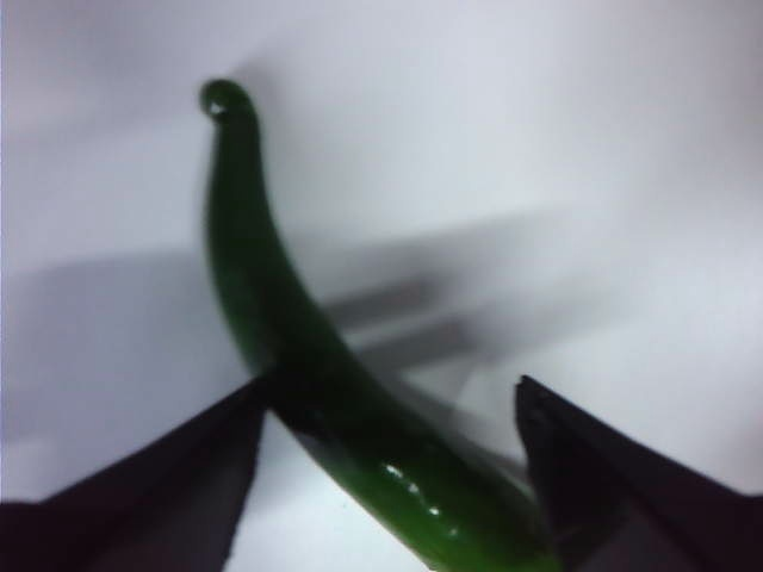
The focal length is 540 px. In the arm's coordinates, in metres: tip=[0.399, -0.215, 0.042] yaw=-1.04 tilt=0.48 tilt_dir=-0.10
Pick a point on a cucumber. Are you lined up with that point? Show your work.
Cucumber: at (321, 370)
Spot straight below the gripper: (390, 396)
Gap right in the image: about -0.019 m
Gap up in the image: about 0.009 m
Image right, in the arm's axes = (cos(yaw), sin(yaw)) = (cos(-1.04), sin(-1.04)) = (0.506, -0.862)
Image up, in the arm's axes = (-sin(yaw), cos(yaw)) = (0.862, 0.506)
Move = gap right * image right + gap up * image up = -0.019 * (0.506, -0.862) + 0.009 * (0.862, 0.506) = (-0.002, 0.021) m
Target = tip + move = (0.399, -0.215) + (-0.002, 0.021) = (0.397, -0.194) m
Length of the move = sqrt((-0.002)^2 + 0.021^2) = 0.021 m
Lined up (within 0.02 m)? 0.021 >= 0.02, so no
